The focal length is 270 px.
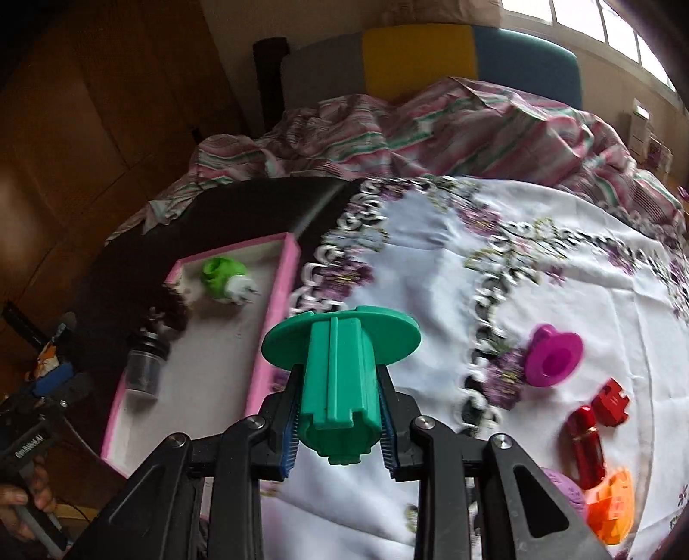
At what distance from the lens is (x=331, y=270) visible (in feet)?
0.959

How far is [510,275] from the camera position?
0.242 metres

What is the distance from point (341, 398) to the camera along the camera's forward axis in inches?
3.24

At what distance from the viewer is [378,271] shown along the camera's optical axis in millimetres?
279

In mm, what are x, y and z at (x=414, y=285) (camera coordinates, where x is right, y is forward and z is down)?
(76, 259, -16)

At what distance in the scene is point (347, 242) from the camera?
0.317 m

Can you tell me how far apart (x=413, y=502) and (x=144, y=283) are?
1.730ft

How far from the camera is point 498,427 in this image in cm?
16.0

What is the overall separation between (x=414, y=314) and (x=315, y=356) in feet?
0.539

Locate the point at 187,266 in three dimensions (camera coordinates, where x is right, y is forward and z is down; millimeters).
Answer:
(-224, 345, -51)

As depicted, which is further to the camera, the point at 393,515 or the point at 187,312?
the point at 187,312

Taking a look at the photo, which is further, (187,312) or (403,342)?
(187,312)

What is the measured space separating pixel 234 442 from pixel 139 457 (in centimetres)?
25.4

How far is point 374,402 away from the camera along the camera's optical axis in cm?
8.7

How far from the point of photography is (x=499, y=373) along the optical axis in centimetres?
18.6

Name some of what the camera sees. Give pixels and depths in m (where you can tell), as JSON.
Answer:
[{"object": "pink-edged tray", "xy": [280, 302], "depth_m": 0.253}, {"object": "red block", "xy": [610, 402]}, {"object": "green flanged spool", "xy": [340, 366], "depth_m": 0.091}, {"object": "magenta cup", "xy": [553, 356], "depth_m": 0.153}, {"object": "red cylinder", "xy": [585, 444]}]

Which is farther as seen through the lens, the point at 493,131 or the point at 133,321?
the point at 493,131

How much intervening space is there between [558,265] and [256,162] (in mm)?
683
